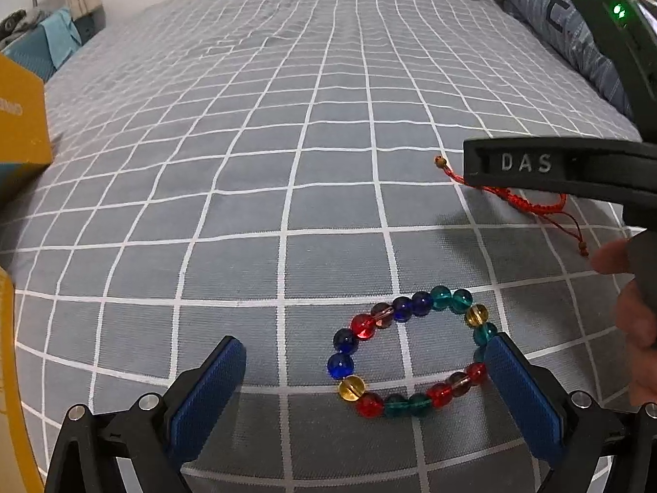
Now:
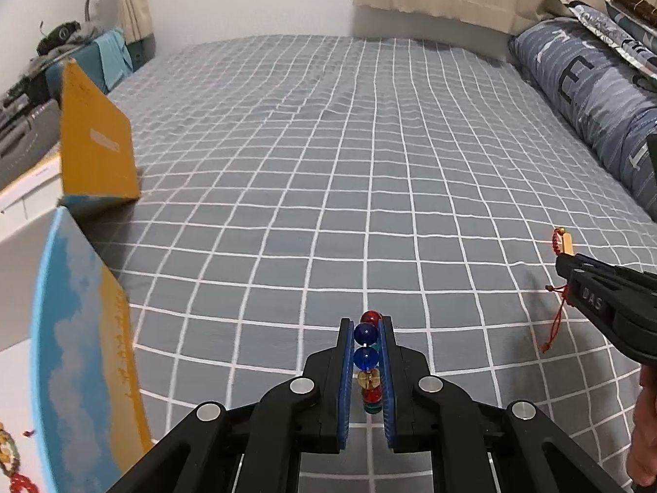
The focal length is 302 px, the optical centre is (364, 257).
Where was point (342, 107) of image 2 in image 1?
[292, 34]
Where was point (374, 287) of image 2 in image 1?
[299, 226]
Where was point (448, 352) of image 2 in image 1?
[435, 335]
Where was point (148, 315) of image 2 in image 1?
[27, 302]
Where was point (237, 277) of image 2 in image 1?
[115, 235]
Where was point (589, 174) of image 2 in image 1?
[592, 101]
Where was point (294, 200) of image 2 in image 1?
[207, 126]
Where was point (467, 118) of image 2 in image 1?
[443, 39]
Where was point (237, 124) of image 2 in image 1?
[169, 66]
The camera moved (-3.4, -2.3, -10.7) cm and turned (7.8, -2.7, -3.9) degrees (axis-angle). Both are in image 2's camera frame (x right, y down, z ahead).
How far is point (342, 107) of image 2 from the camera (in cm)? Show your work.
Match in image 1: (292, 34)
Lens distortion: too large to triangulate
Depth ~ 54.8 cm
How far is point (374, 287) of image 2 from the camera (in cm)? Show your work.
Match in image 1: (299, 226)
Lens distortion: small
Corrected for the turn = (299, 226) rotated by (-7.8, 2.7, 3.9) degrees = (315, 263)
Parallax in x = 315 - 374 = -59 px
Pixels from centre = 315 - 364 = -49 px
Depth = (focal length * move right - pixels from centre * move ahead) / parallax = (302 * (-3.4) - (-49) * (-10.7)) / (-59) = (-1026.8 - 524.3) / (-59) = -1551.1 / (-59) = 26.3 cm
